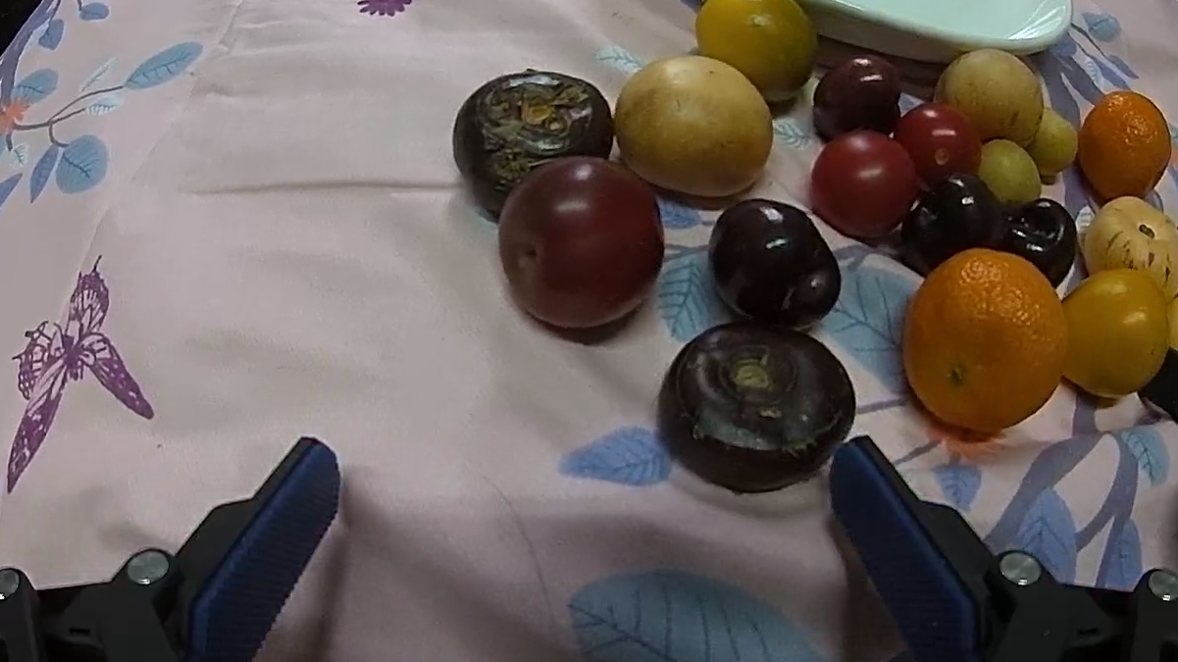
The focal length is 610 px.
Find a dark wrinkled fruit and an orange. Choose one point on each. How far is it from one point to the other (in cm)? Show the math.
Dark wrinkled fruit: at (520, 122), depth ≈ 16.0 cm
Orange: at (983, 325), depth ≈ 11.3 cm
Offset in the image plane ≈ 11.8 cm
Depth offset = 16.0 - 11.3 = 4.7 cm
Straight-line distance = √(offset in the image plane² + depth offset²) = √(11.8² + 4.7²) = 12.7 cm
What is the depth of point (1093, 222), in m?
0.153
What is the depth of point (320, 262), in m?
0.161
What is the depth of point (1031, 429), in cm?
12.9
